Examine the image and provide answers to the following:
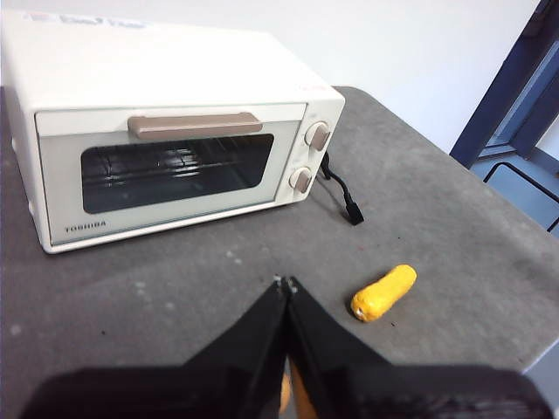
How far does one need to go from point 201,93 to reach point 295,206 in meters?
0.286

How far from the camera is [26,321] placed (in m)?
0.395

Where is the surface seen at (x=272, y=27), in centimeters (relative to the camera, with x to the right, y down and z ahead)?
(-3.1, -41.1, 89.5)

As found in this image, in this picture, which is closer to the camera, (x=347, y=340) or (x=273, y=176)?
(x=347, y=340)

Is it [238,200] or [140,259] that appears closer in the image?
[140,259]

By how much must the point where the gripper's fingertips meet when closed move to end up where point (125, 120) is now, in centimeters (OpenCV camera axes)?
(-15.1, -11.3, 24.8)

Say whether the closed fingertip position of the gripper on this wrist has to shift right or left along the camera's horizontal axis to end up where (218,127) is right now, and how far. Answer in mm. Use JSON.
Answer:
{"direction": "left", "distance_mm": 68}

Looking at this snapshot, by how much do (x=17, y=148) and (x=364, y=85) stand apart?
0.974 meters

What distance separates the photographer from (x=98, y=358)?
388 millimetres

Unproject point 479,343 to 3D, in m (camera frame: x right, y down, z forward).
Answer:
(0.262, 0.180, 0.538)

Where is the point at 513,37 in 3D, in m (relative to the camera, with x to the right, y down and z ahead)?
(0.831, -0.634, 1.456)

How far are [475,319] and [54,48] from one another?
0.620 meters

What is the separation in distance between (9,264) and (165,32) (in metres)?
0.330

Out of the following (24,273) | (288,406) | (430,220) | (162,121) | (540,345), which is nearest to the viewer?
(162,121)

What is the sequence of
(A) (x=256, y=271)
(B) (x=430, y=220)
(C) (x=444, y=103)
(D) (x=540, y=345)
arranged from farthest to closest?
(C) (x=444, y=103), (B) (x=430, y=220), (D) (x=540, y=345), (A) (x=256, y=271)

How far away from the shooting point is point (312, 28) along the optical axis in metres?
0.954

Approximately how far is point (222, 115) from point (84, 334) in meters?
0.263

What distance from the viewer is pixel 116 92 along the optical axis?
1.207ft

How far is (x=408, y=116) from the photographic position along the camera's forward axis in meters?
1.444

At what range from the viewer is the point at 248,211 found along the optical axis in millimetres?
571

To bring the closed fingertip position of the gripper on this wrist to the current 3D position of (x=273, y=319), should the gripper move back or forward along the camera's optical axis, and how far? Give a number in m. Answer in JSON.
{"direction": "back", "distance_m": 0.025}

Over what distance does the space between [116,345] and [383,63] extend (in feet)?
3.496

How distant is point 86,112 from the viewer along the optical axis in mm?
347

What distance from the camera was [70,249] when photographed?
1.452ft

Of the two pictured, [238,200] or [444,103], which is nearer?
[238,200]

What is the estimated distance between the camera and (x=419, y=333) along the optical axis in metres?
0.522

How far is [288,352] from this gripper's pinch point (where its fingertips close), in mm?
14
